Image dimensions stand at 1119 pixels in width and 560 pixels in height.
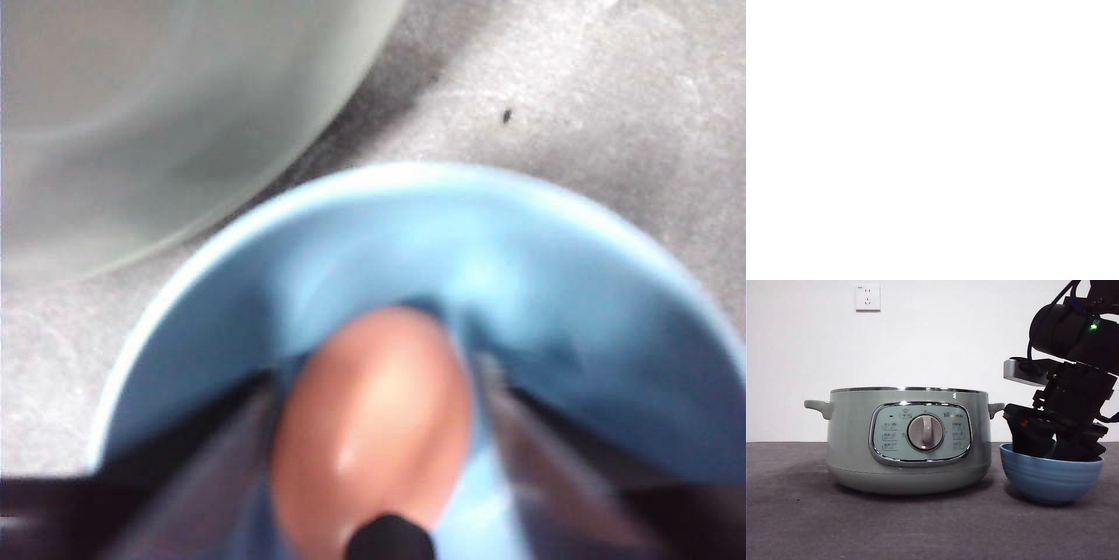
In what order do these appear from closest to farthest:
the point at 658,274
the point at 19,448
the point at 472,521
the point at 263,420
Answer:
the point at 658,274, the point at 263,420, the point at 472,521, the point at 19,448

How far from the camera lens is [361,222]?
0.357 feet

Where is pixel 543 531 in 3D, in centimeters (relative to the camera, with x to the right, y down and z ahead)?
(3.0, 4.7, 9.8)

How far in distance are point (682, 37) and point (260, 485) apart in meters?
0.162

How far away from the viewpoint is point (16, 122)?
15.5cm

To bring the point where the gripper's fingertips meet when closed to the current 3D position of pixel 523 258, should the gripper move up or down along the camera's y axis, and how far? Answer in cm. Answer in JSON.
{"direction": "up", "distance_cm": 3.0}

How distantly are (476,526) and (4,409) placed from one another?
0.480ft

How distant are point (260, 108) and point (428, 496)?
0.303ft

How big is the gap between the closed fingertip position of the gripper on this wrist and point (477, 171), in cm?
6.5

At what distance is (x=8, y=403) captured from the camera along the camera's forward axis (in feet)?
0.536

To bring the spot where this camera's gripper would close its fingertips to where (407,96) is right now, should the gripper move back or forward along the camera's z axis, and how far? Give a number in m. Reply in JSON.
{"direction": "forward", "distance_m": 0.021}

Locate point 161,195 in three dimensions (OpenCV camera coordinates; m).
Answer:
(-0.052, -0.019, 0.124)

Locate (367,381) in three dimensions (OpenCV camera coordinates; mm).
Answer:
(-3, 21, 108)

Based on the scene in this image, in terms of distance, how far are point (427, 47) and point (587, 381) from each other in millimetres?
104

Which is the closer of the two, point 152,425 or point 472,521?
point 152,425

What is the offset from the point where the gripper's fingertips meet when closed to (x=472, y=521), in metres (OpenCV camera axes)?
(0.023, 0.037, 0.003)

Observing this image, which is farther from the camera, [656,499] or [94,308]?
[94,308]

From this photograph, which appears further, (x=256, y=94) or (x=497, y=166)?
(x=497, y=166)

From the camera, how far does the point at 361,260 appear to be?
122 millimetres

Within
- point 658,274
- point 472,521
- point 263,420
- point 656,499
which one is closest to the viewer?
point 656,499

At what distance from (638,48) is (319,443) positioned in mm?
137

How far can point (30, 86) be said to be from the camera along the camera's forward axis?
155mm

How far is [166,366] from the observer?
0.107 metres

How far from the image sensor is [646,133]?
0.481ft

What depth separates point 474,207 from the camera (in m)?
0.102

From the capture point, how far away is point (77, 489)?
0.186ft
